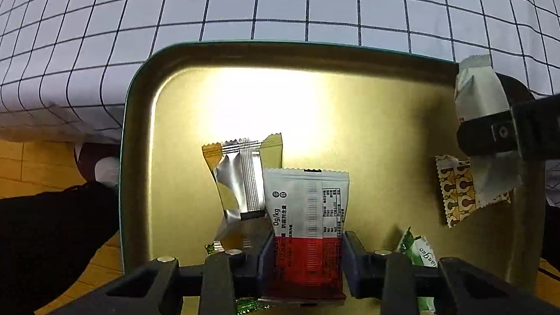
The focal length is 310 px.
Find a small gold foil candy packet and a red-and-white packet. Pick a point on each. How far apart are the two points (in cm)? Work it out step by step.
Small gold foil candy packet: at (456, 179), depth ≈ 21.2 cm
Red-and-white packet: at (306, 202), depth ≈ 15.8 cm
Gap in the image plane ≈ 11.0 cm
Depth gap = 21.2 − 15.8 = 5.4 cm
Straight-line distance = √(gap in the image plane² + depth gap²) = √(11.0² + 5.4²) = 12.3 cm
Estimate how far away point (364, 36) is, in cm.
22.5
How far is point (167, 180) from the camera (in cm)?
20.1
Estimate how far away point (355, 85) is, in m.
0.214
